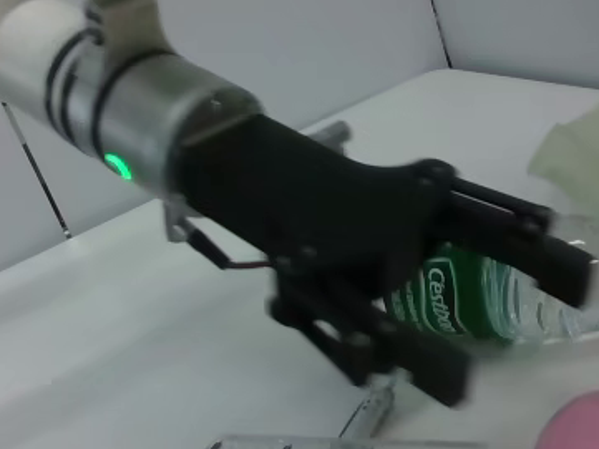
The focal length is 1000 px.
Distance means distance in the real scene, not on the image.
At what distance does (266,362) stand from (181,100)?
20.4cm

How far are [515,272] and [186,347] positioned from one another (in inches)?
9.13

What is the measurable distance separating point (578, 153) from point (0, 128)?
19.11 inches

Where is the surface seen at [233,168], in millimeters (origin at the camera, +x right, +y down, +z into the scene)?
(-25, -21, 377)

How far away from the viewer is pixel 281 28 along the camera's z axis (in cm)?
90.8

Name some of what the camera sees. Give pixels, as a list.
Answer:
- bottle [530, 289]

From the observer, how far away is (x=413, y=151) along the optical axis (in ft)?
2.558

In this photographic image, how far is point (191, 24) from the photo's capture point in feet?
2.865

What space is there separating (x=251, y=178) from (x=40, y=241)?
540mm

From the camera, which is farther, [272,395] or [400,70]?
[400,70]

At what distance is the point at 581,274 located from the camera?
36.9 cm

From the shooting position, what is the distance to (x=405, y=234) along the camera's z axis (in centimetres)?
35.1

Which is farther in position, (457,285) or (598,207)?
(598,207)

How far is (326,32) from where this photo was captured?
3.038ft

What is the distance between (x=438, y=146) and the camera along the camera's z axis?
0.773 m

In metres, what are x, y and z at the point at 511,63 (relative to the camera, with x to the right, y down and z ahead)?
(0.182, -0.138, 0.876)

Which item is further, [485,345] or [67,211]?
[67,211]

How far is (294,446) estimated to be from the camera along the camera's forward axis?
0.461m
